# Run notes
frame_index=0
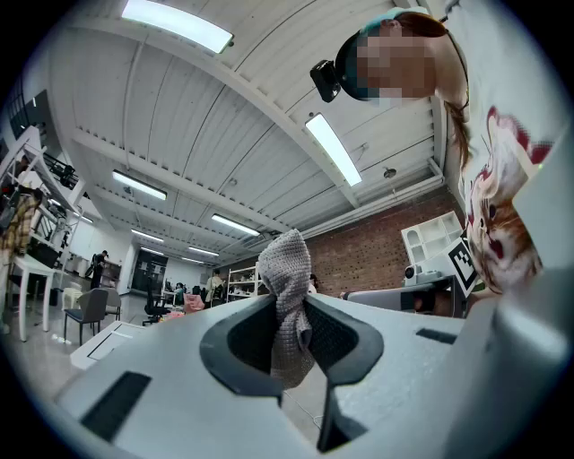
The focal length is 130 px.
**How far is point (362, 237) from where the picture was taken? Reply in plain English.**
Roughly 9.1 ft.

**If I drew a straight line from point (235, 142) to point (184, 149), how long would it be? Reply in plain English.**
It's about 2.8 ft.

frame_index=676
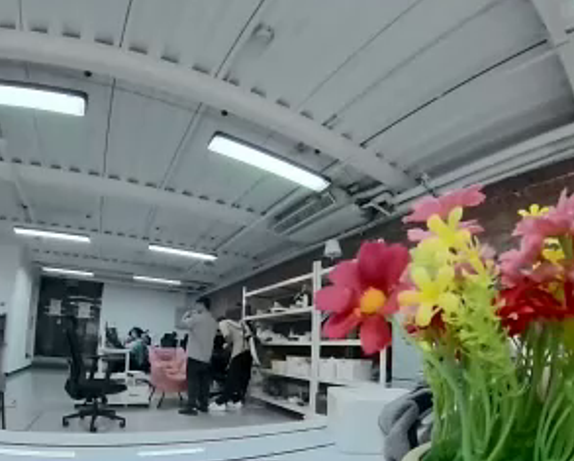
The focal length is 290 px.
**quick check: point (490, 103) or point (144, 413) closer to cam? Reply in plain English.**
Pretty sure it's point (490, 103).

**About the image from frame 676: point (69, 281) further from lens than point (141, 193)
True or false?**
True.

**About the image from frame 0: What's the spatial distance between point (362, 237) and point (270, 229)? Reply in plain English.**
Approximately 8.4 ft.

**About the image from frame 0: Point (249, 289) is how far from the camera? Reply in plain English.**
14.6 ft.

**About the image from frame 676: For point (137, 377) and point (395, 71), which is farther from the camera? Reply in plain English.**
That would be point (137, 377).

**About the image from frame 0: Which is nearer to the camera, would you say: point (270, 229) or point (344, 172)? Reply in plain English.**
The nearer one is point (344, 172).

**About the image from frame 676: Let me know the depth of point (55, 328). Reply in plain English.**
About 14.3 ft from the camera.

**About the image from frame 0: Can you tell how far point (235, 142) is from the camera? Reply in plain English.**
Depth: 5.5 ft.

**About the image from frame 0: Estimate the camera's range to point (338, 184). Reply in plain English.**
The camera is 7.3 ft from point (338, 184).

